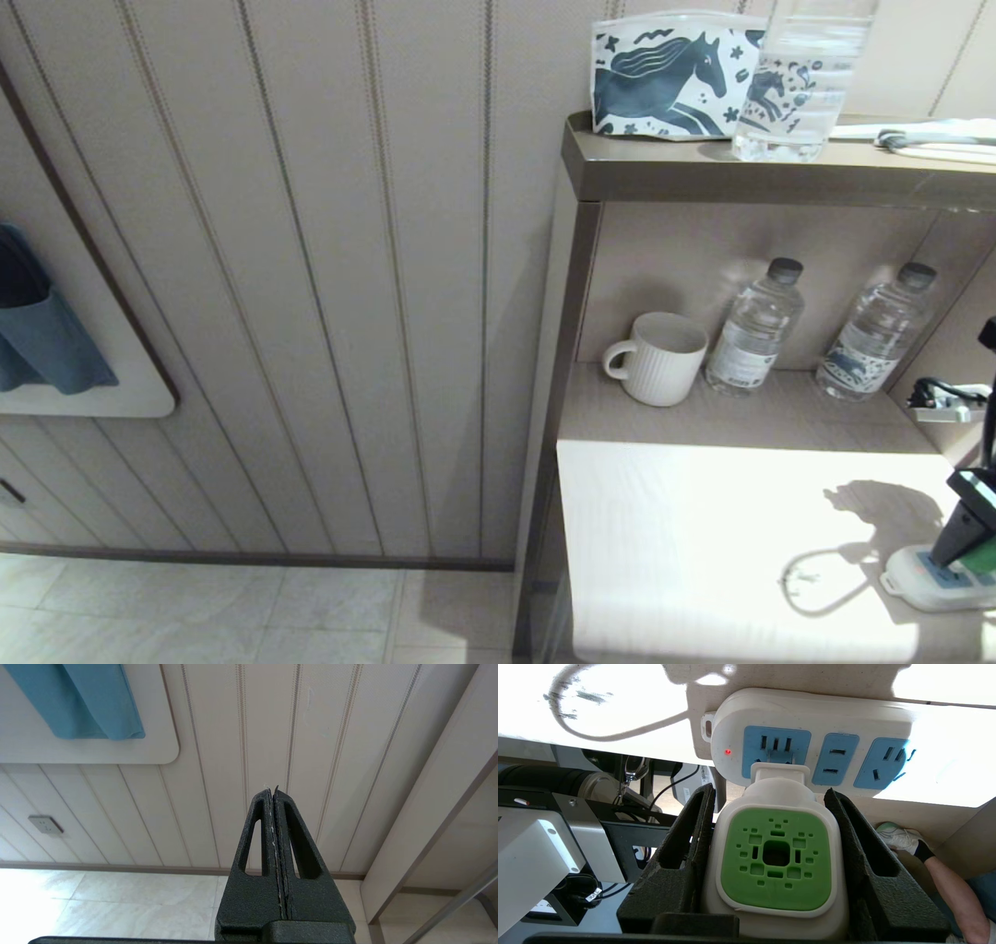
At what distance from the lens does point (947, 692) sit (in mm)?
129

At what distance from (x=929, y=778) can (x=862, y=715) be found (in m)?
0.057

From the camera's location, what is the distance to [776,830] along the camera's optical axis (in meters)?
0.081

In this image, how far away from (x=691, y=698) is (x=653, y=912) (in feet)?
0.396

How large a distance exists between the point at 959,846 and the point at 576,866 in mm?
1594

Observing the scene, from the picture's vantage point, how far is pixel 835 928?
6.9 cm

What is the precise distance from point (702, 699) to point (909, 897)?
135 mm

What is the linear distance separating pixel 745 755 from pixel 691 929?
0.099 metres

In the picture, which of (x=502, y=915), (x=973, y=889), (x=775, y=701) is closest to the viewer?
(x=775, y=701)

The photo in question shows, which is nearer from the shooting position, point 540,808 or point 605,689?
point 605,689

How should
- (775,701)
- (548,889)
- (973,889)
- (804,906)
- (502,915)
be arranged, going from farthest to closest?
(973,889), (548,889), (502,915), (775,701), (804,906)

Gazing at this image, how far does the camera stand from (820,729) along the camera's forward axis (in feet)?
0.408

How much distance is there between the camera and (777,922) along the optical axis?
68 mm

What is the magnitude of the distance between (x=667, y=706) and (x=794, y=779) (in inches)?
3.70

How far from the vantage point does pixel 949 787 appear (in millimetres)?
143

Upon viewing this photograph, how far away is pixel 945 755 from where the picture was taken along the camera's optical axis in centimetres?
12.9

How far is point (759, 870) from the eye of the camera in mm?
76

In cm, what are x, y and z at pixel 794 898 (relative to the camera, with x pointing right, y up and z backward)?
(1.3, -2.7, -7.1)

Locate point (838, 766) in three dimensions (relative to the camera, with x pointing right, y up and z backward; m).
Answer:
(0.049, 0.021, -0.137)

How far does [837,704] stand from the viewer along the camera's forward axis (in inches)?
4.90

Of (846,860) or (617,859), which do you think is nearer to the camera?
(846,860)

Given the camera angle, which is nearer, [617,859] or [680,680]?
[680,680]

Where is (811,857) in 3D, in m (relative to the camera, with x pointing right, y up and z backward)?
(0.019, -0.016, -0.077)
